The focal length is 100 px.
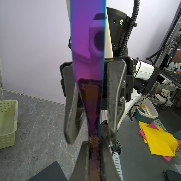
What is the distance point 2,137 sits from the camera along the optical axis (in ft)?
1.287

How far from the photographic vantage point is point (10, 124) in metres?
0.517

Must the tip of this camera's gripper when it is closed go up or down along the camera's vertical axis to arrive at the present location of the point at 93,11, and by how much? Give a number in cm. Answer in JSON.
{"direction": "up", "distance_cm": 9.0}

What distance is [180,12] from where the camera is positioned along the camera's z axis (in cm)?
52.0

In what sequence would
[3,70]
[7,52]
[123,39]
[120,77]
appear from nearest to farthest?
[120,77], [123,39], [7,52], [3,70]

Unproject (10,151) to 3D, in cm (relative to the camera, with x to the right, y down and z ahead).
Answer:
(-32.8, 23.3, 42.6)

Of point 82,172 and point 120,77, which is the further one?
point 120,77

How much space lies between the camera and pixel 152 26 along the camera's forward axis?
566mm

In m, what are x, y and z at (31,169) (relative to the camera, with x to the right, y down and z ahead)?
(-0.227, 0.279, 0.397)

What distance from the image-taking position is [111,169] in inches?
2.47

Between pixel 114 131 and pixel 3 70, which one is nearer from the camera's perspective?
pixel 114 131

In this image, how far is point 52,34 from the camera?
1.960 feet

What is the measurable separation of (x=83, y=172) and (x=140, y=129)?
78.2cm

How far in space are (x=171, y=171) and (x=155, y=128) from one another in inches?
10.79

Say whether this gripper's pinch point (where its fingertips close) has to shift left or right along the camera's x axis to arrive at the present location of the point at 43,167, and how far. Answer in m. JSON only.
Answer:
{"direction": "left", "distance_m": 0.187}

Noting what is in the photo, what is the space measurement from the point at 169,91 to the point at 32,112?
4.467 ft

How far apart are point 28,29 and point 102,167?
75.0 cm

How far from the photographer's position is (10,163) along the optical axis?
39.5 cm

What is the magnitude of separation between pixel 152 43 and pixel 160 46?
57 millimetres

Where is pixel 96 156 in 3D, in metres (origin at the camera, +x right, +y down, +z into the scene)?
(0.005, 0.049, 0.082)

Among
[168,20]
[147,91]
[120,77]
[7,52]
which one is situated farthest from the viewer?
[7,52]

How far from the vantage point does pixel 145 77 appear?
15.42 inches

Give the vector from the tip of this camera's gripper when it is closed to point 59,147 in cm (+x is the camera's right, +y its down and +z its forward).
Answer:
(-14.6, 20.2, 39.0)

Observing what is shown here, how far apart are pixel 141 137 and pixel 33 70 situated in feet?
2.737

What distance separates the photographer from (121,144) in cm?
58.8

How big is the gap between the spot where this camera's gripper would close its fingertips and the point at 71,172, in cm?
42.3

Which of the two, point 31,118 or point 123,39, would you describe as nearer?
point 123,39
